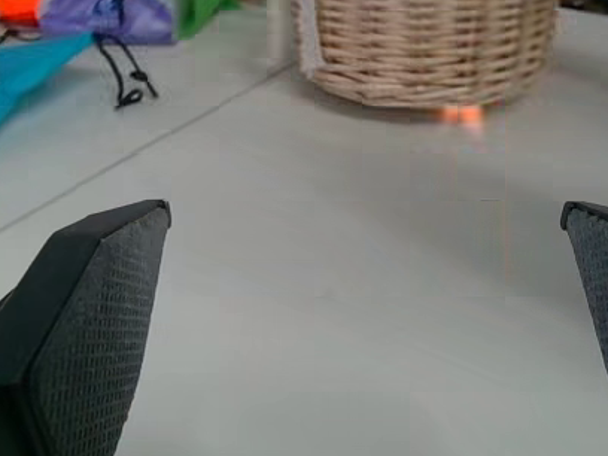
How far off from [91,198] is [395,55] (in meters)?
0.22

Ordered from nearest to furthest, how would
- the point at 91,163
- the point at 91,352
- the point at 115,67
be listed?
the point at 91,352
the point at 91,163
the point at 115,67

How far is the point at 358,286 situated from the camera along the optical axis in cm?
27.9

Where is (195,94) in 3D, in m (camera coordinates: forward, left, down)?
(0.456, 0.085, -0.105)

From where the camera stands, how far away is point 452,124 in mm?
414

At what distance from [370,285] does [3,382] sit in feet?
0.76

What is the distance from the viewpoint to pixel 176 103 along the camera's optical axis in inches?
17.33

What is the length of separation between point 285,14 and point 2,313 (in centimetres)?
42.6

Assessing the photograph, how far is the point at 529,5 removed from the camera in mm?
388

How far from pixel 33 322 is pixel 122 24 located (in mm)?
536

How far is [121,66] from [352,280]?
337mm

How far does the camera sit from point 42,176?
0.36 m

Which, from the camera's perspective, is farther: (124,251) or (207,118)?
(207,118)

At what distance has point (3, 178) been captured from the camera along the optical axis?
0.36 m

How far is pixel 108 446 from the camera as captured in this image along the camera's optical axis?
0.08m

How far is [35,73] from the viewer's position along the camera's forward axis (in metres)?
0.45

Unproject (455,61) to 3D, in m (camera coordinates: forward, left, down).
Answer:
(0.395, -0.105, -0.115)

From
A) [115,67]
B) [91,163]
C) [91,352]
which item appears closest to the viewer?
[91,352]

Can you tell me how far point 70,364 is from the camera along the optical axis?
0.222 feet

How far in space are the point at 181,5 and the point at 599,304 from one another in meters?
0.54

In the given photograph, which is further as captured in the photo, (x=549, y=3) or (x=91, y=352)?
(x=549, y=3)

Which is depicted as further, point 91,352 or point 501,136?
point 501,136

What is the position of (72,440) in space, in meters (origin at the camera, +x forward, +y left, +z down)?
(0.068, 0.026, 0.024)
